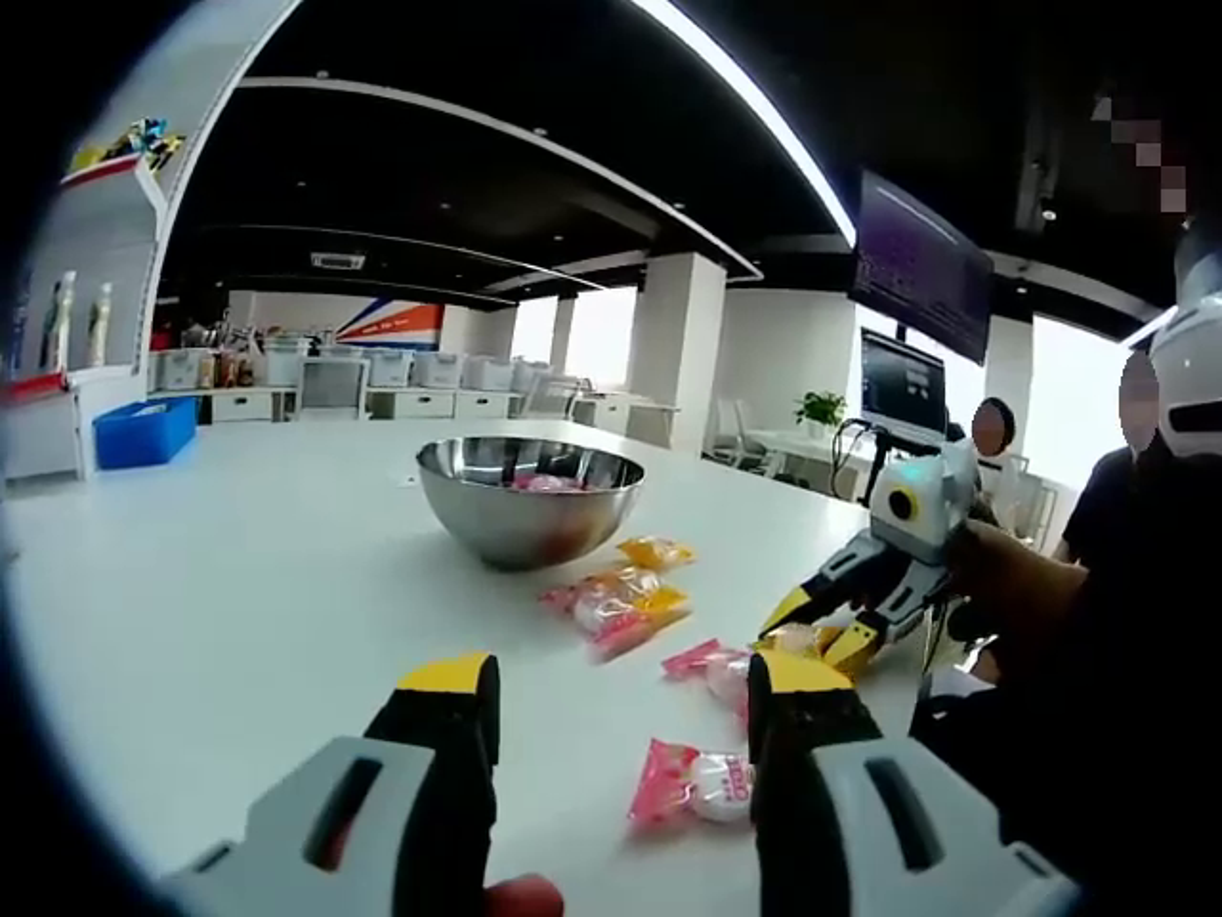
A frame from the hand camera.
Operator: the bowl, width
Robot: 0.158 meters
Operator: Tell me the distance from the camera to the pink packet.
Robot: 0.124 meters
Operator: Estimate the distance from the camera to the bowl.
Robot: 0.255 meters
